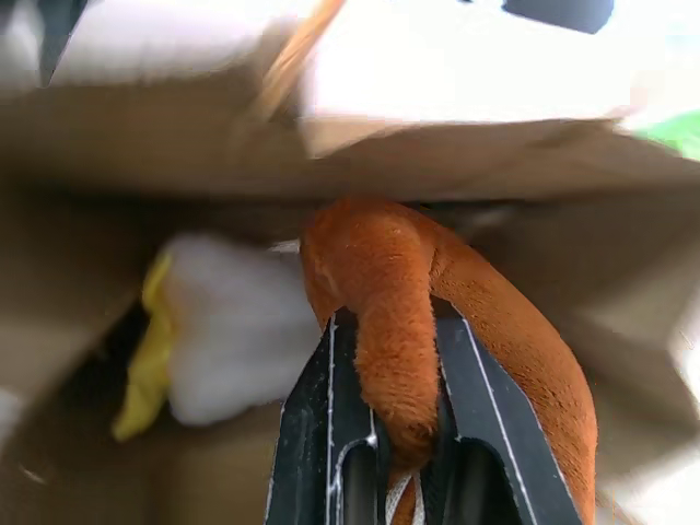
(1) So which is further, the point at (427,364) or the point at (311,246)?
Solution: point at (311,246)
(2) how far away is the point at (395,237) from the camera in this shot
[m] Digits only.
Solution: 0.089
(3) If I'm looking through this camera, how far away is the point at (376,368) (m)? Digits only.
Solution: 0.062
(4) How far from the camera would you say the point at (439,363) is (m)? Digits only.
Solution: 0.065
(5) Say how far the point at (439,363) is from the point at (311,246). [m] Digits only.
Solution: 0.051
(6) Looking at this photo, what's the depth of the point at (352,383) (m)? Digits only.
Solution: 0.063
